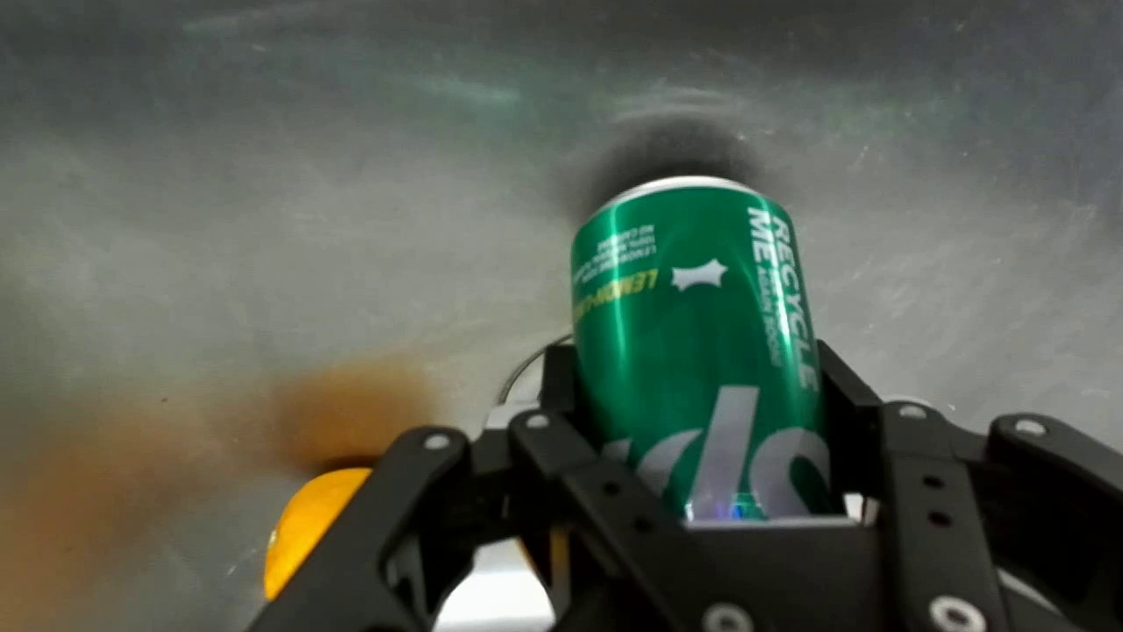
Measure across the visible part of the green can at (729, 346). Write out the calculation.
Physical size ≈ 5.2 cm
Opposite edges: (579, 367), (813, 336)
Size in the image = √((813 - 579)² + (367 - 336)²) = 236 px
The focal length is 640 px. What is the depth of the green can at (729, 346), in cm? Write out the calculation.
Distance = focal length × physical size / size in the image = 640 × 5.2 / 236 = 14.1 cm
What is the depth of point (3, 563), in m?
0.20
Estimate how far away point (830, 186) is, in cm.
17.1
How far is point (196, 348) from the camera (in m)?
0.19
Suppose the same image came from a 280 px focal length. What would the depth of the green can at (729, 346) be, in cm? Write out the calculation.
Distance = focal length × physical size / size in the image = 280 × 5.2 / 236 = 6.2 cm
